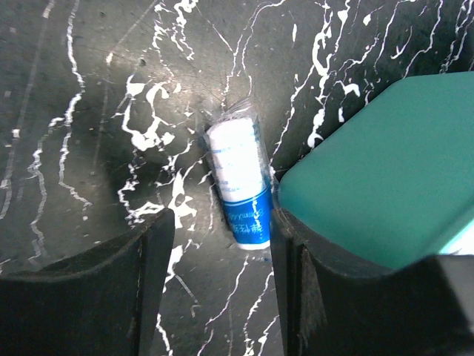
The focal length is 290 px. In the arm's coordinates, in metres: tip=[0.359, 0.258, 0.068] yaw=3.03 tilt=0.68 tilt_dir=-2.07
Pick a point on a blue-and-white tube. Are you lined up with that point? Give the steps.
Blue-and-white tube: at (241, 189)
Where the gripper would land if it went straight down: (201, 187)
Error right in the picture ≈ 0.019 m
Error up in the picture ≈ 0.004 m
Picture right, in the arm's axes = (cos(yaw), sin(yaw)) = (cos(3.03), sin(3.03)) = (-0.994, 0.111)
Picture up, in the arm's axes = (-sin(yaw), cos(yaw)) = (-0.111, -0.994)
Move = error right × picture right + error up × picture up = 0.019 × (-0.994, 0.111) + 0.004 × (-0.111, -0.994) = (-0.019, -0.002) m
Goal = tip + move = (0.359, 0.258) + (-0.019, -0.002) = (0.340, 0.256) m
Distance to move = √((-0.019)² + (-0.002)²) = 0.019 m
Lined up (within 0.02 m)? 0.019 < 0.02, so yes
